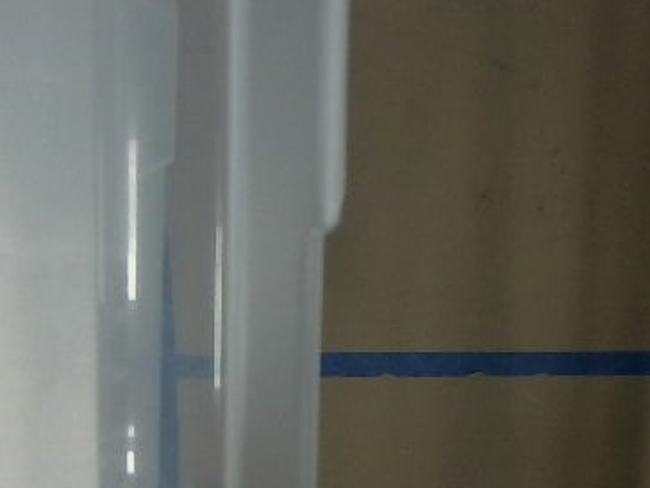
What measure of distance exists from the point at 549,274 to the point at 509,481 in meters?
0.085

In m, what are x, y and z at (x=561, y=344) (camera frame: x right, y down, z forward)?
(0.092, 0.039, 0.316)

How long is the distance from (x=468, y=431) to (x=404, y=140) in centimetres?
11.7

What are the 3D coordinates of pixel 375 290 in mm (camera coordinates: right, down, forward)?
(20, 18, 317)

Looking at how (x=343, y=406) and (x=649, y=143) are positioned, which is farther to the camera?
(x=343, y=406)

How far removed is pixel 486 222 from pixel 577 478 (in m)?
0.109

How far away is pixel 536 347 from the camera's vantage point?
1.039 feet

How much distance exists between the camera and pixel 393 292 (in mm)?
317

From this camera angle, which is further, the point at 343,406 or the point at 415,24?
the point at 343,406

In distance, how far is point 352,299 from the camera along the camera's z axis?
0.318m

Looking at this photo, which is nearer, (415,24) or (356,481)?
(415,24)

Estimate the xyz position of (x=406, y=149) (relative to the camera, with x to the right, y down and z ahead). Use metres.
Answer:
(0.030, -0.035, 0.309)

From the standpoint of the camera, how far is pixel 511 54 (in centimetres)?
30.1

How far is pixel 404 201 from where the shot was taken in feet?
1.022

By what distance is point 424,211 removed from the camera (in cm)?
31.2

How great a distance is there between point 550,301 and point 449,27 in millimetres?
110

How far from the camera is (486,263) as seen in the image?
31.3 centimetres

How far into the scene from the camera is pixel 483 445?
324mm

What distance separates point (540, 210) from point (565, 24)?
0.226 ft

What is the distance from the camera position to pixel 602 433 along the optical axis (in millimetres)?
320

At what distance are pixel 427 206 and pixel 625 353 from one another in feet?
0.317
